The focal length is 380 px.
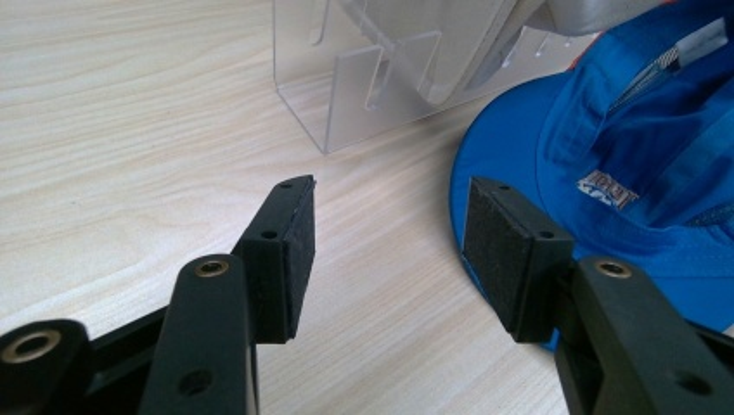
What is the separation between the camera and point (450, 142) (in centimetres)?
25.0

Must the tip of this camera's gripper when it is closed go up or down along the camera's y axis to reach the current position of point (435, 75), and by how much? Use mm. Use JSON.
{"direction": "up", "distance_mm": 75}

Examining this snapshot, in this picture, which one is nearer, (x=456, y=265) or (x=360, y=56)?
(x=360, y=56)

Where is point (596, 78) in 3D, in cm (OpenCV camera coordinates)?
(12.9, -7.3, 21.1)

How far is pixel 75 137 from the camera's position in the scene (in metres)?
0.20

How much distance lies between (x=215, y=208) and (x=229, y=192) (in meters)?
0.01

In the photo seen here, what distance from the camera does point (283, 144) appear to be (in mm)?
223

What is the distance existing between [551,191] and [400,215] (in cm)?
8.8

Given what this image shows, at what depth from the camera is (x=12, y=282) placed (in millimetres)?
155

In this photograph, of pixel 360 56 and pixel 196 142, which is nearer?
pixel 360 56

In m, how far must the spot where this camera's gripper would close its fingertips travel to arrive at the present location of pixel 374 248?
0.09

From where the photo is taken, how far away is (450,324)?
0.589 ft

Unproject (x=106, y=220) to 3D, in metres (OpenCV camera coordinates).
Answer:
(-0.124, 0.006, 0.177)

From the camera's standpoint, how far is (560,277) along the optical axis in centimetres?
7.6

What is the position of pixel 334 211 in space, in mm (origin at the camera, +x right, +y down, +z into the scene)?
(-17, 2, 203)

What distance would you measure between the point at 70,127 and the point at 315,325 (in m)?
0.17

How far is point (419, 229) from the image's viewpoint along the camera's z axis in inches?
8.14

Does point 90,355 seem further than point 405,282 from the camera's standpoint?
No

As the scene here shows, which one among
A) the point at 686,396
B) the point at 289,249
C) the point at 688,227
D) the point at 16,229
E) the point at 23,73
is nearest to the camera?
the point at 686,396

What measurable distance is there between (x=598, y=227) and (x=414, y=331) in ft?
0.40

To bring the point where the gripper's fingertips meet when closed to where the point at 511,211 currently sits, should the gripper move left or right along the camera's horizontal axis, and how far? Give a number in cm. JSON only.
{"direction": "right", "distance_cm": 2.3}

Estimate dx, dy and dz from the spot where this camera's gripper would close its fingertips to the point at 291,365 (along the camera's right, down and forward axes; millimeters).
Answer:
(-41, 64, 45)

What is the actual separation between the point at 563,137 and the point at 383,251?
125mm

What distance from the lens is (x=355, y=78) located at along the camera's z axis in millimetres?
185

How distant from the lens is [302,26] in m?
0.22

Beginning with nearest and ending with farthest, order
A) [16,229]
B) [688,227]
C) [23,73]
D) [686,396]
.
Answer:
[686,396] → [16,229] → [688,227] → [23,73]

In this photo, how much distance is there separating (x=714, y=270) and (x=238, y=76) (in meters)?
0.29
